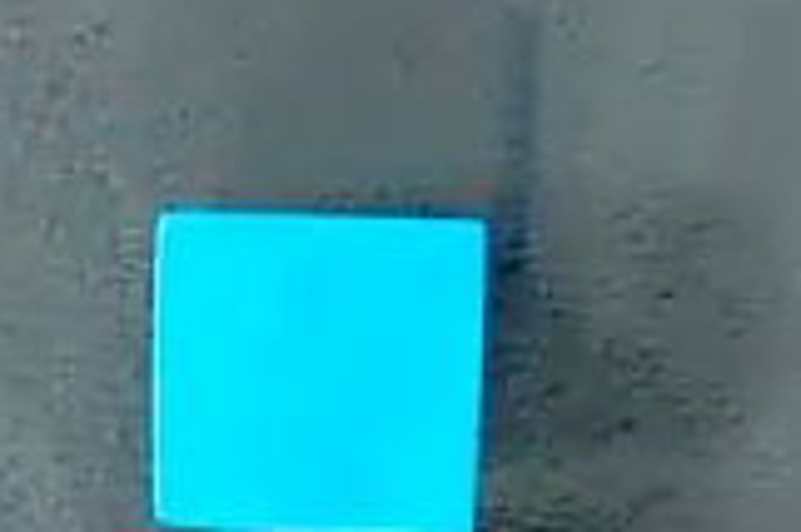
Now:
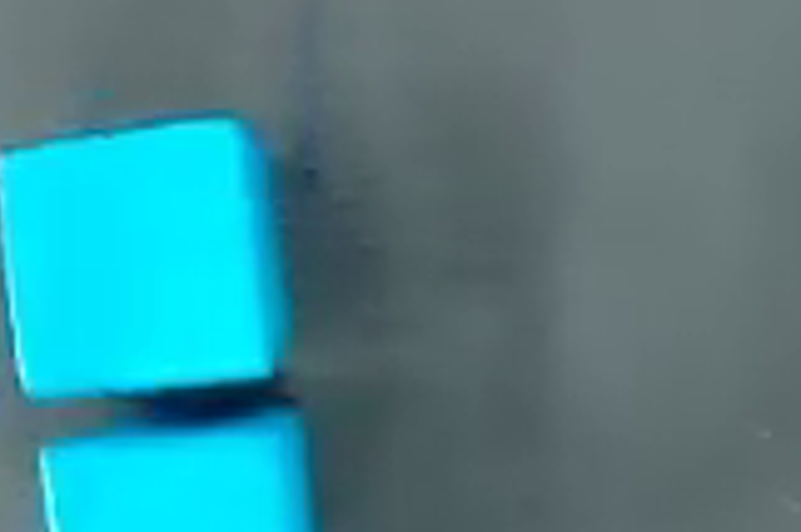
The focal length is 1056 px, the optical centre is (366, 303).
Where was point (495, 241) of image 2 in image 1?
[705, 359]
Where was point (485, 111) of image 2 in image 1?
[717, 208]
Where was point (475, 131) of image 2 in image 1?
[703, 229]
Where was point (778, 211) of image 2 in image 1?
out of view
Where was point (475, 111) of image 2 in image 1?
[707, 206]
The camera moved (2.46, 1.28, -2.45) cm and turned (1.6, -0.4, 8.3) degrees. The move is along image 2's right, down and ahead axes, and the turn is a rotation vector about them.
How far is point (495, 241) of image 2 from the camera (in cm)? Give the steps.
In image 1: (705, 359)
Lens distortion: too large to triangulate
Depth by eye ≈ 14.7 cm
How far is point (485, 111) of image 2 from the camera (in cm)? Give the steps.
In image 1: (717, 208)
Lens distortion: too large to triangulate
Depth by eye ≈ 14.6 cm
